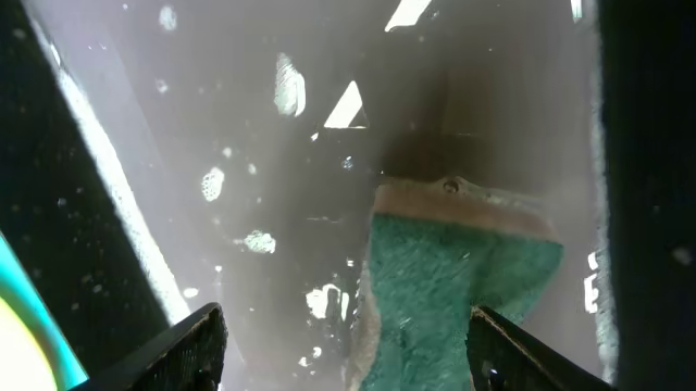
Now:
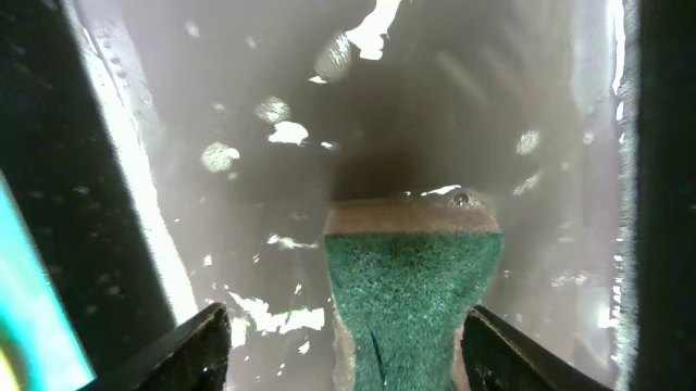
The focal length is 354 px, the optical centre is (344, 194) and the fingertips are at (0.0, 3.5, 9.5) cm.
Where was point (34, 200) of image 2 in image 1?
[12, 214]
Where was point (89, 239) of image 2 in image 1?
[70, 244]
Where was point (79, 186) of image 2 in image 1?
[59, 198]
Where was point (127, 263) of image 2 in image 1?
[110, 263]
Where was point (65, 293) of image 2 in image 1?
[46, 294]
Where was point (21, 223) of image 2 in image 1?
[2, 235]
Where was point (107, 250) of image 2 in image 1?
[88, 253]
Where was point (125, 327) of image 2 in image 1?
[112, 320]
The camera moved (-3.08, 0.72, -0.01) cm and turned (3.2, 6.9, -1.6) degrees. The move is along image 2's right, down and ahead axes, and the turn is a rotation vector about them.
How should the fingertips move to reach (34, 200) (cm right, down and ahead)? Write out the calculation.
Match in image 1: (12, 214)
Lens distortion: small
Without the rotation = (12, 214) rotated by (-3.2, -6.9, 1.6) degrees = (-81, 227)
Disparity in x = -81 - 34 = -115 px
Pixels from centre = -81 - 344 = -425 px
Depth = (focal length * move right - pixels from centre * move ahead) / disparity = (354 * (-3.08) - (-425) * (-0.01)) / (-115) = (-1090.32 - 4.25) / (-115) = -1094.57 / (-115) = 9.5 cm
Right of the camera = (x - centre x) * depth / focal length = (34 - 344) * 9.5 / 354 = -8.3 cm
Down from the camera = (y - centre y) * depth / focal length = (200 - 194) * 9.5 / 354 = 0.2 cm
From the fingertips = (right, down, depth) - fingertips = (-8.3, 0.2, 9.5) - (0.0, 3.5, 9.5) = (-8.3, -3.3, 0.0) cm
If I closed now, would that point be between the fingertips? no
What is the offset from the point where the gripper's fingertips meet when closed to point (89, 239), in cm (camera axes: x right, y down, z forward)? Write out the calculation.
Match in image 1: (70, 244)
Lens distortion: small
Without the rotation = (70, 244) rotated by (-3.2, -6.9, 1.6) degrees = (-11, 262)
Disparity in x = -11 - 89 = -100 px
Pixels from centre = -11 - 344 = -355 px
Depth = (focal length * move right - pixels from centre * move ahead) / disparity = (354 * (-3.08) - (-355) * (-0.01)) / (-100) = (-1090.32 - 3.55) / (-100) = -1093.87 / (-100) = 10.9 cm
Right of the camera = (x - centre x) * depth / focal length = (89 - 344) * 10.9 / 354 = -7.9 cm
Down from the camera = (y - centre y) * depth / focal length = (239 - 194) * 10.9 / 354 = 1.4 cm
From the fingertips = (right, down, depth) - fingertips = (-7.9, 1.4, 10.9) - (0.0, 3.5, 9.5) = (-7.9, -2.1, 1.4) cm
If I closed now, would that point be between the fingertips? no
